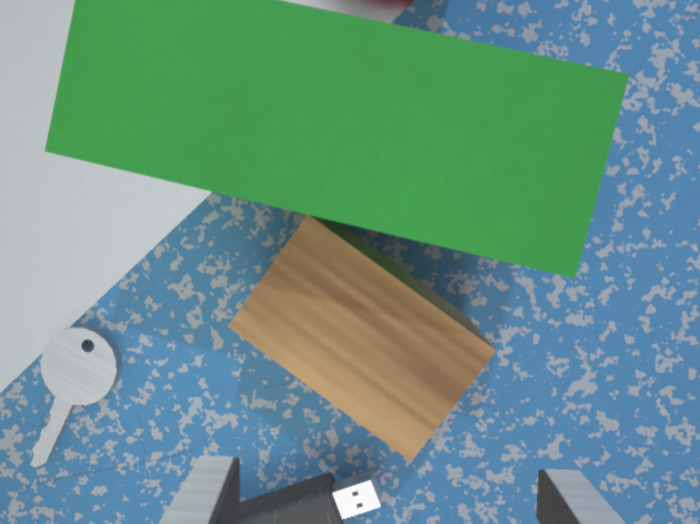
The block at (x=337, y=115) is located 0.08 meters from the end effector's fingertips.
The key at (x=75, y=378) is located 0.10 meters from the end effector's fingertips.
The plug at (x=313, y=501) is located 0.04 meters from the end effector's fingertips.
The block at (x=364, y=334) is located 0.03 meters from the end effector's fingertips.
